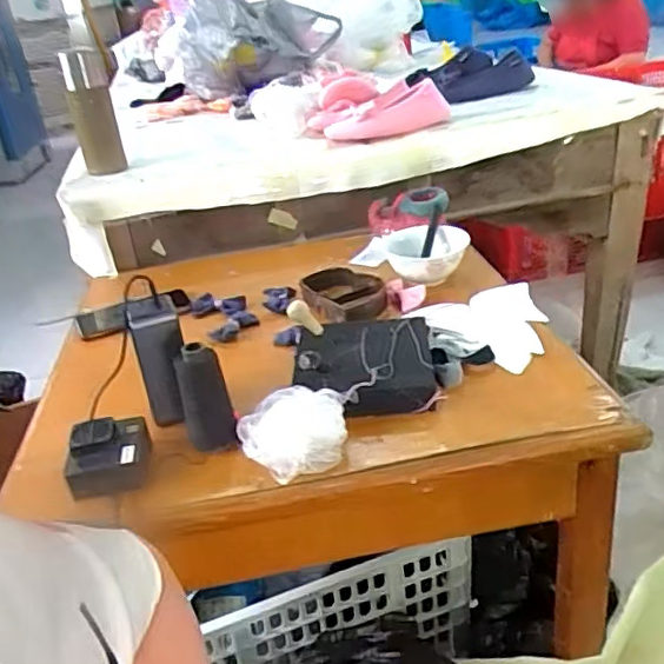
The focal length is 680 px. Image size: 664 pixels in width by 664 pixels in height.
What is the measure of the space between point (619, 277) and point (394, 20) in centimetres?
102.8

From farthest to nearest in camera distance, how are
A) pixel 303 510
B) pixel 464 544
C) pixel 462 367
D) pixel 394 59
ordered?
pixel 394 59
pixel 464 544
pixel 462 367
pixel 303 510

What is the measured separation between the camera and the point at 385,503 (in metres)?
0.642

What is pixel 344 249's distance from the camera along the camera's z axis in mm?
1125

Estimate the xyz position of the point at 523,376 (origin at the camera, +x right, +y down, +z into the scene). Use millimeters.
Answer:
(207, 48, 732)

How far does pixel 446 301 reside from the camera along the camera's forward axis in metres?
0.912

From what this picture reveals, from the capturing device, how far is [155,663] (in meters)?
0.393

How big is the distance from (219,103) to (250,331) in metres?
0.982

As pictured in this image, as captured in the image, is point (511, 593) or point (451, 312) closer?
point (451, 312)

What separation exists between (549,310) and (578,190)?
0.828 m

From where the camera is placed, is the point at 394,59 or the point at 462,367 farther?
the point at 394,59

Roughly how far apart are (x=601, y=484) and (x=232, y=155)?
34.05 inches

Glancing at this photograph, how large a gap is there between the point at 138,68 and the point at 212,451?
2306mm

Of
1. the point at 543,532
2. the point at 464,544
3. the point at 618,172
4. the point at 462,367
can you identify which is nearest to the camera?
the point at 462,367

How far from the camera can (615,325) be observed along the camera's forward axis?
1.425m

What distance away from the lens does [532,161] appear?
1.219 meters

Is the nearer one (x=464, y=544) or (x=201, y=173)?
(x=464, y=544)

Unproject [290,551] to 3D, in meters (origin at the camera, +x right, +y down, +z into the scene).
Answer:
(-0.041, 0.217, 0.669)

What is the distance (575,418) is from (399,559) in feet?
1.325

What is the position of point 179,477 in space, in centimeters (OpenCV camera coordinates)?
(-14.8, 14.2, 65.9)

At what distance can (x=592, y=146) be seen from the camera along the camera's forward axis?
1.218 meters

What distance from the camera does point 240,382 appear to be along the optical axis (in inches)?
33.50

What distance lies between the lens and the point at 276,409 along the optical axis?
2.162 feet
